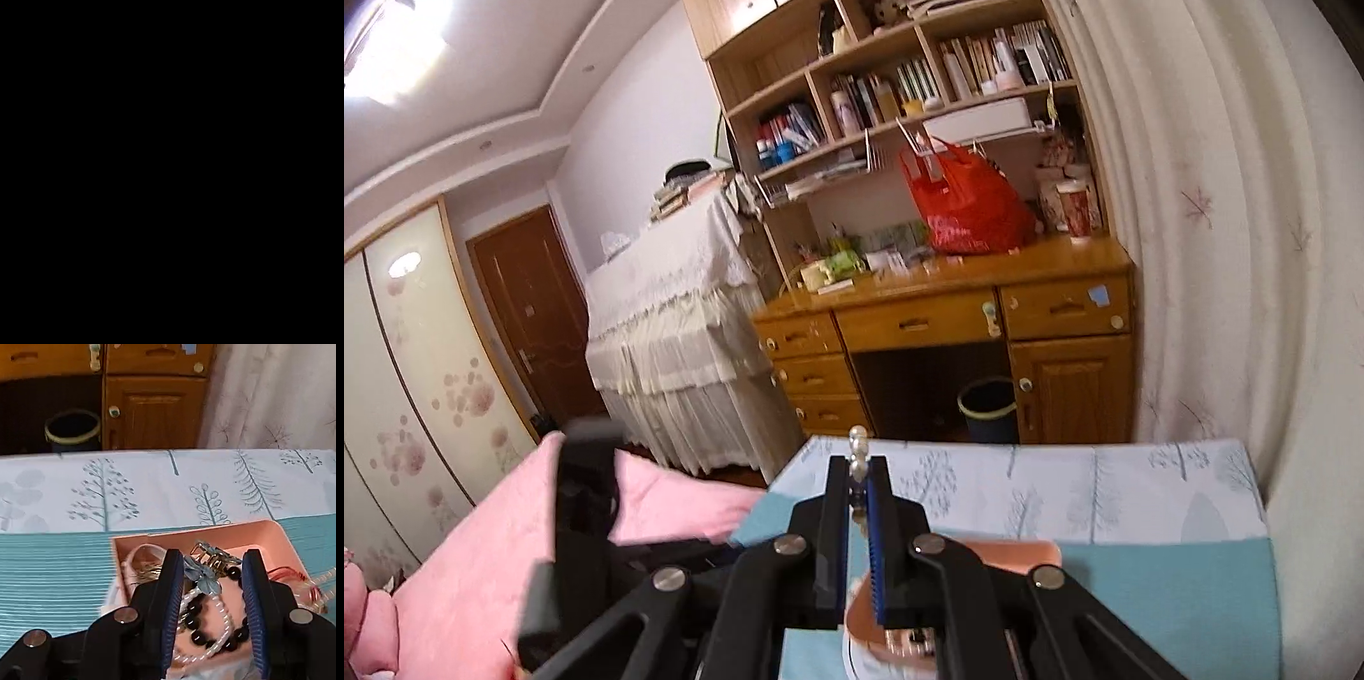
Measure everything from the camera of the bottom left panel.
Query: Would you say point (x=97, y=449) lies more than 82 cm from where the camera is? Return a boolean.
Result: true
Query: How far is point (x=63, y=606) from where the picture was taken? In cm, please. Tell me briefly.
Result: 27.9 cm.
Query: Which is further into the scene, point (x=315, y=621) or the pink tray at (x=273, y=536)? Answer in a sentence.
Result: The more distant is the pink tray at (x=273, y=536).
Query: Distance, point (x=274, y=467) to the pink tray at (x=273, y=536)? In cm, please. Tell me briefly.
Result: Straight line: 17.2 cm.
